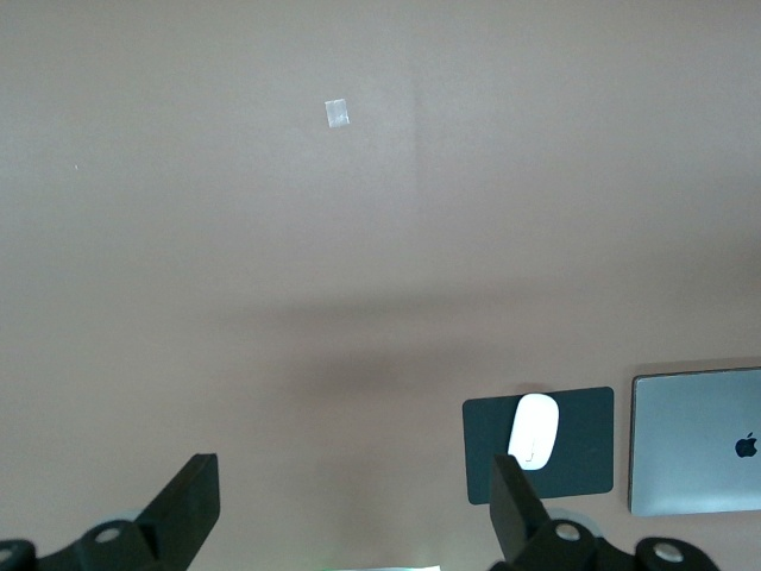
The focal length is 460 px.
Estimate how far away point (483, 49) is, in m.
0.53
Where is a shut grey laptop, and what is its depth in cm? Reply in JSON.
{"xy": [695, 440], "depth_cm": 63.0}
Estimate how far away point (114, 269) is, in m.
0.58
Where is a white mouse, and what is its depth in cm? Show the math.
Pixel: (534, 431)
Edge pixels: (513, 427), (556, 436)
Span in the image = sqrt((556 - 513)^2 + (436 - 427)^2) = 44 px
Physical span ≈ 5.9 cm
Depth = focal length * physical span / span in the image = 460 * 5.9 / 44 = 61.7 cm
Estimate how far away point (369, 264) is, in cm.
58.6
